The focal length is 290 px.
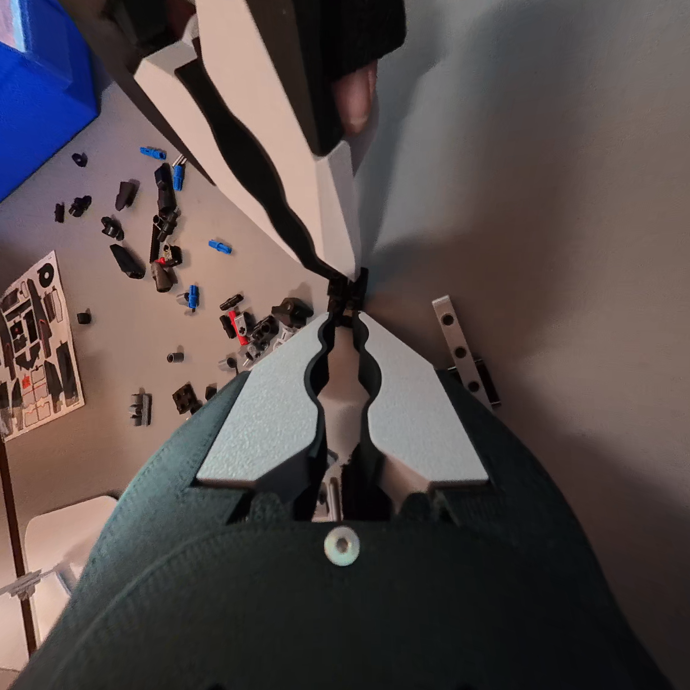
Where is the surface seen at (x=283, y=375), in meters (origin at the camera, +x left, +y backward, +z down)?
(0.020, -0.093, 0.010)

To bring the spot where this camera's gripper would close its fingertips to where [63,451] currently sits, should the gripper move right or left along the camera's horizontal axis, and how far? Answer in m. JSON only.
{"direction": "left", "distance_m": 0.259}

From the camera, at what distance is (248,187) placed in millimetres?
114

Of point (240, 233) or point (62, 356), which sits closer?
point (240, 233)

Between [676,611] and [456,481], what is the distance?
0.132 meters

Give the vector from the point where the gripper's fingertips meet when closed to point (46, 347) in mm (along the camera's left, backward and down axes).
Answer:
(286, -126, 18)

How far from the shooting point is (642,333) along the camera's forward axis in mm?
114

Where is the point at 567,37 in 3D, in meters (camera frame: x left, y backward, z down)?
(-0.095, -0.123, -0.130)

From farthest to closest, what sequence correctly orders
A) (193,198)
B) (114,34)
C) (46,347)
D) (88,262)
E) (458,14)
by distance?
1. (46,347)
2. (88,262)
3. (193,198)
4. (458,14)
5. (114,34)

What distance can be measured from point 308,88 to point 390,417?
0.085m

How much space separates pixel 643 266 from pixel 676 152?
44 mm

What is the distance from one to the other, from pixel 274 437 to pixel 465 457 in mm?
46

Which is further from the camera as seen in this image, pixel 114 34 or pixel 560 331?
pixel 560 331

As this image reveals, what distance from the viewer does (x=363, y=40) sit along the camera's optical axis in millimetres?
80

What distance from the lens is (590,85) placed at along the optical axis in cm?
12.0

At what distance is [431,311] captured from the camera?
0.144 metres

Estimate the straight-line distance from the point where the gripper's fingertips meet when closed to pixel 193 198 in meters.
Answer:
0.150

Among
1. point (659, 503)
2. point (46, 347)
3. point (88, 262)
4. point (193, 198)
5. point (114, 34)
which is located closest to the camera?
point (114, 34)

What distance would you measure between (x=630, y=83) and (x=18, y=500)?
21.63 inches

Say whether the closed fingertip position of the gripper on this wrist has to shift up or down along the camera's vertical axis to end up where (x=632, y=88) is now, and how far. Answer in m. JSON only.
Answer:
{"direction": "up", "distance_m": 0.086}

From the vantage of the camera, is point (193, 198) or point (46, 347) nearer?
point (193, 198)

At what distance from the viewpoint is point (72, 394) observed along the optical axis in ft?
0.852

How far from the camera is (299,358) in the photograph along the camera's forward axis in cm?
10.1

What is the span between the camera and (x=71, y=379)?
260mm

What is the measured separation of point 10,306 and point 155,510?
39.9cm

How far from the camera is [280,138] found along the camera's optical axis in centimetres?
8.7

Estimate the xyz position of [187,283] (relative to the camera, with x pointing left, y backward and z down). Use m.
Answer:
(0.113, -0.208, -0.044)
